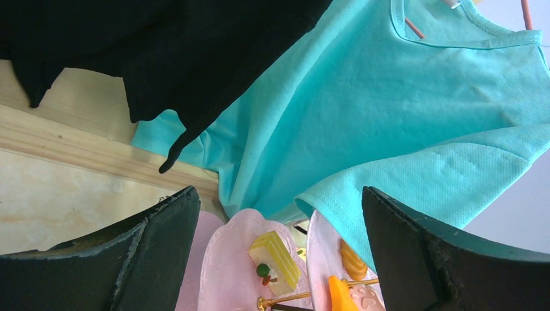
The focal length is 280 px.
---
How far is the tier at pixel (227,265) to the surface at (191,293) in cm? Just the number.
9.1
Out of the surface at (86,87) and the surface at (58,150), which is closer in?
surface at (58,150)
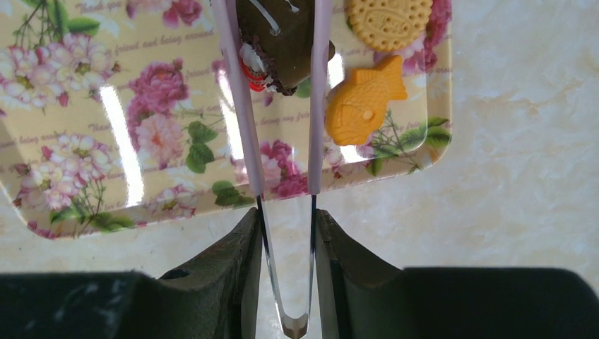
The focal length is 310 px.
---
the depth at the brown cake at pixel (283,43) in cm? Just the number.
11.8
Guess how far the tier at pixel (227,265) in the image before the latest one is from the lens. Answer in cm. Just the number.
28.7
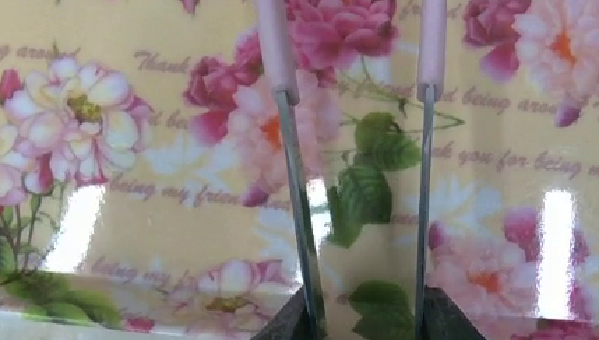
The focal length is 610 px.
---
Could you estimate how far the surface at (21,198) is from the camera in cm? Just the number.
17.8
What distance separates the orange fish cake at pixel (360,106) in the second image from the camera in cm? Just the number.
18.5
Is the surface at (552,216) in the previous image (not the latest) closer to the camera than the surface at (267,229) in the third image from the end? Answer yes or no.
Yes
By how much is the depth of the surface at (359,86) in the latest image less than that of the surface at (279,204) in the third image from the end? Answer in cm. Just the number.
22.7
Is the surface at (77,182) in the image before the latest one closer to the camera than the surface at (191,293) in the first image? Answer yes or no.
Yes
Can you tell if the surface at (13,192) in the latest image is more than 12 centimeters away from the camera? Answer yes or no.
Yes
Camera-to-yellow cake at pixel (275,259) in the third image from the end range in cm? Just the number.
31.4
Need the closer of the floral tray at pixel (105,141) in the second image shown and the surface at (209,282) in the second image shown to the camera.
surface at (209,282) in the second image shown
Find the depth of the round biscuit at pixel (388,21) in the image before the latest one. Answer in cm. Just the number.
17.6
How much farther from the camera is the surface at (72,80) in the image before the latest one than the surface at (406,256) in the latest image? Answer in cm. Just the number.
3.0
